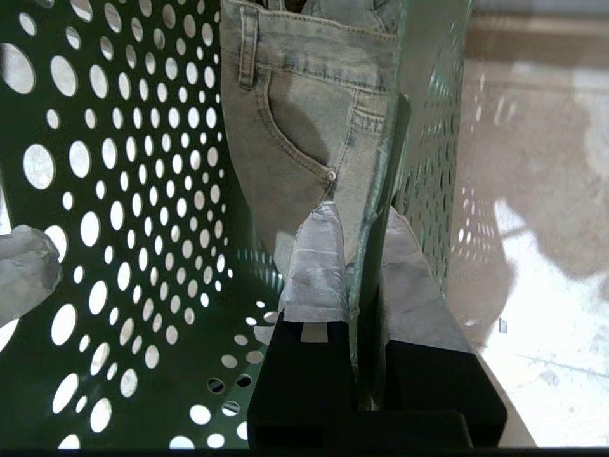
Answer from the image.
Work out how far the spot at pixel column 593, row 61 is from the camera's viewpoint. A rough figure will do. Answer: approximately 18in
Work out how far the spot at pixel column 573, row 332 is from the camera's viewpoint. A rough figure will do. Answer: approximately 20in
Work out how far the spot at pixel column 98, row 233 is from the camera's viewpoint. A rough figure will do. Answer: approximately 8in
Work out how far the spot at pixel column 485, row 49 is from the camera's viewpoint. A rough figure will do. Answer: approximately 19in
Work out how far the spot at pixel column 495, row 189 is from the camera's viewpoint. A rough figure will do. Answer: approximately 21in
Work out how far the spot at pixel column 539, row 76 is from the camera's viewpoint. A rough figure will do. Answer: approximately 19in
